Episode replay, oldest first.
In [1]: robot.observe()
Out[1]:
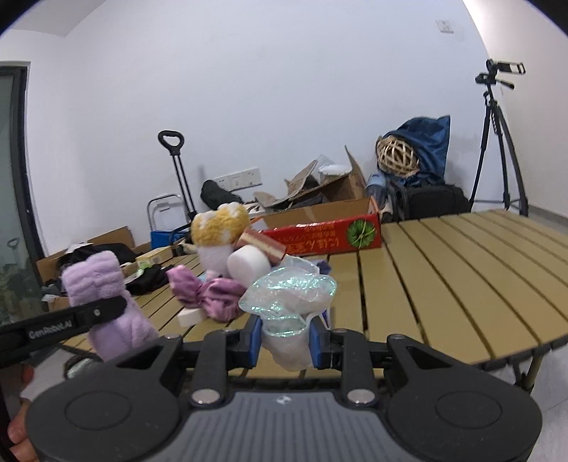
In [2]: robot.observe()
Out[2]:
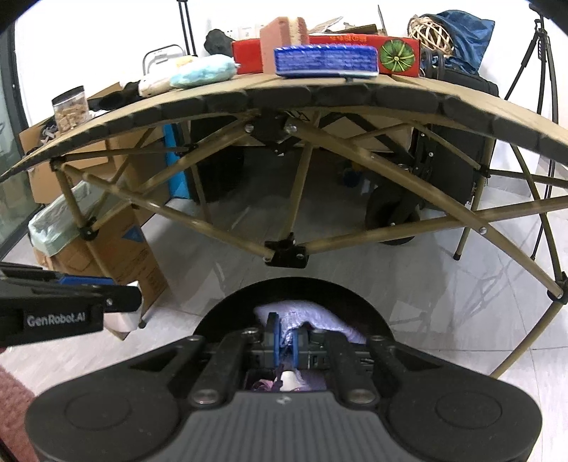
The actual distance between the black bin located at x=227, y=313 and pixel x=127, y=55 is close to 167.4 centimeters.
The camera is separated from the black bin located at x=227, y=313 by 30.7 centimeters.
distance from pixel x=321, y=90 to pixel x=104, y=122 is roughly 16.5 centimeters
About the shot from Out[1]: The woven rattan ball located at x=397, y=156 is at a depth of 98.4 centimeters.
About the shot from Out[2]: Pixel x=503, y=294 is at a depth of 57.2 centimeters.
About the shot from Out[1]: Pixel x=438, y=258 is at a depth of 39.4 centimeters.
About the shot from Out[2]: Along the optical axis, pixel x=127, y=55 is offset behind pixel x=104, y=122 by 85.3 centimeters.
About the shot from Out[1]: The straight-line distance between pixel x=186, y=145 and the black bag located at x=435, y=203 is 128.1 centimeters.
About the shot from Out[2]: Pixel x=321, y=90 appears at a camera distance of 10.5 centimeters.
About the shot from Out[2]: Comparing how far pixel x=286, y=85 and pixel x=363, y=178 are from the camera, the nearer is pixel x=286, y=85.
